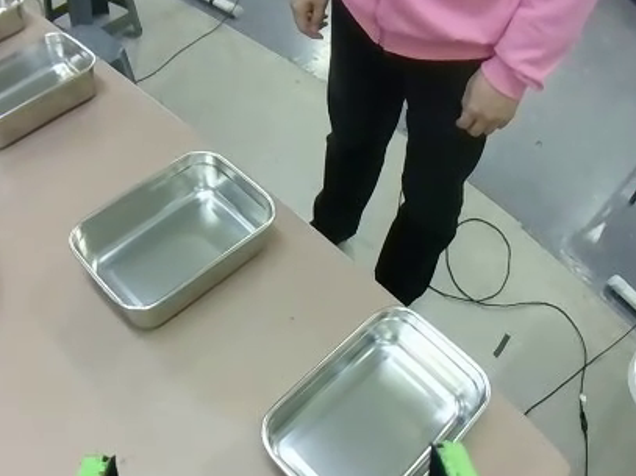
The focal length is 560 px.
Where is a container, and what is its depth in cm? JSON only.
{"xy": [186, 227], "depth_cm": 60.3}
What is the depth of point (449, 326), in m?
1.591
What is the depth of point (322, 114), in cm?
203.9
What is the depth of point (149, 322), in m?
0.526
